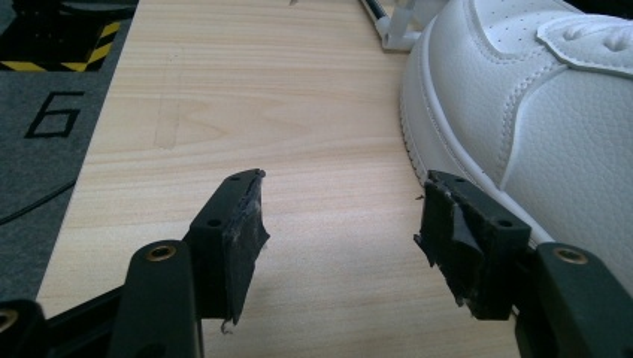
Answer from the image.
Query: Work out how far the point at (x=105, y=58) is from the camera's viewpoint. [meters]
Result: 1.11
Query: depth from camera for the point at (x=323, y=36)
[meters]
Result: 0.23
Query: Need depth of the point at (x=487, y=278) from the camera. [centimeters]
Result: 7
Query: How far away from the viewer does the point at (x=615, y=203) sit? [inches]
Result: 3
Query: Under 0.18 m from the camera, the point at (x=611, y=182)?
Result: yes
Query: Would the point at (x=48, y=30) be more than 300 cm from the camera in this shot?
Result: no
